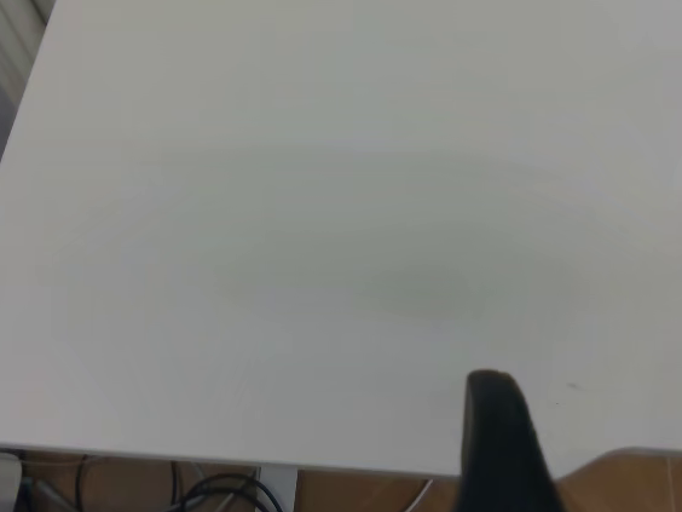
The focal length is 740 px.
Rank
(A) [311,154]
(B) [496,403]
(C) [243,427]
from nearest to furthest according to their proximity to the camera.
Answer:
(B) [496,403]
(C) [243,427]
(A) [311,154]

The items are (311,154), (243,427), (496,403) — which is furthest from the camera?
(311,154)

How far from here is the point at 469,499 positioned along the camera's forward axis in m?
0.088

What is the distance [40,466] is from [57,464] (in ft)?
0.101

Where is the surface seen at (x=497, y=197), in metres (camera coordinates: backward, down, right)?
(-0.531, -0.042, 0.113)

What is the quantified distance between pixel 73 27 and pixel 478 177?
35.6 cm

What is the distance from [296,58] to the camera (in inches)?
23.40

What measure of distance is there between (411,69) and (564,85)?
0.118m

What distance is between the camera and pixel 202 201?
54.4 cm

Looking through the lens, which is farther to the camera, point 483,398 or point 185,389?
point 185,389

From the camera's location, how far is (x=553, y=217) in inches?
20.53

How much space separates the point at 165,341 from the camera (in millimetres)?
498

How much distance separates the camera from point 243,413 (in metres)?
0.473

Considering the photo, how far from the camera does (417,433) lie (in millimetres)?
461

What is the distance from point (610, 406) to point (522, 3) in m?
0.333

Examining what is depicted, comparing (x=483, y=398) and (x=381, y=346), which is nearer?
(x=483, y=398)

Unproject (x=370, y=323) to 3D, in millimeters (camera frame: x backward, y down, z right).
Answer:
(-495, 46, 20)

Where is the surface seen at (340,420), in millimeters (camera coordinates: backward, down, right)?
(-467, 104, 0)

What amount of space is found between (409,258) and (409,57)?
176 millimetres

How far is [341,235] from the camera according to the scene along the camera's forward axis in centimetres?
52.5

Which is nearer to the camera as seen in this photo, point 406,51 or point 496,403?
point 496,403

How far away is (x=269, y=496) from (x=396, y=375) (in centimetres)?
93.3

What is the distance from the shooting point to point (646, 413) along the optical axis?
46.0cm
